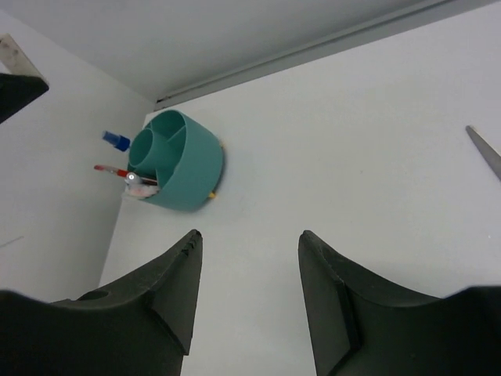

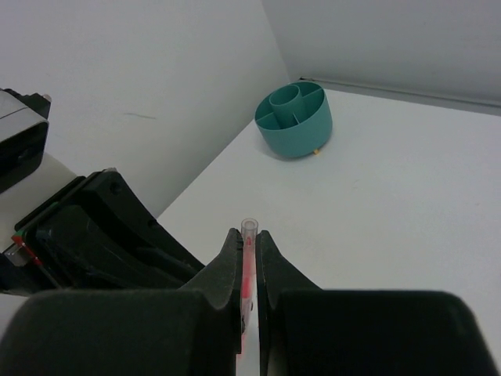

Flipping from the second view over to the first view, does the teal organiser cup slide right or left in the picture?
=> left
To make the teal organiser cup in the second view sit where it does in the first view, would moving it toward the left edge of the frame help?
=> yes
